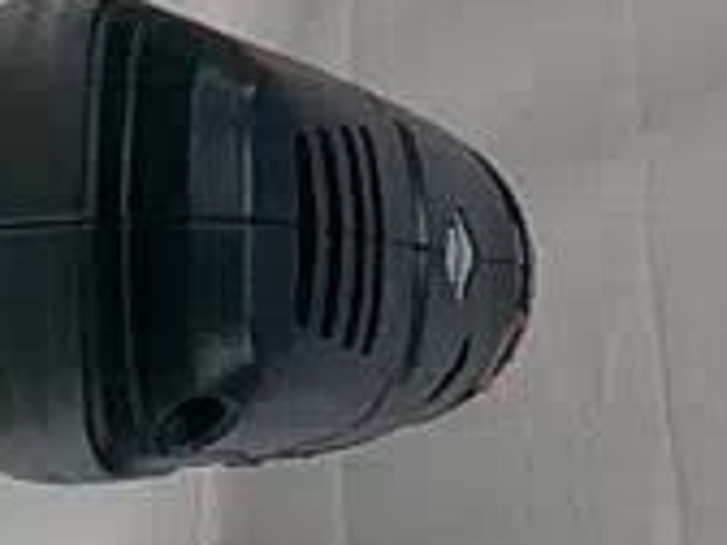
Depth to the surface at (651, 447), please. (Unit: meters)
0.820 m.

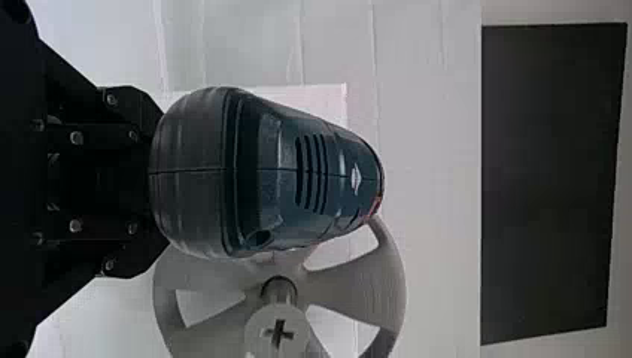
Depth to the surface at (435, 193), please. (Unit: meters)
1.076 m.

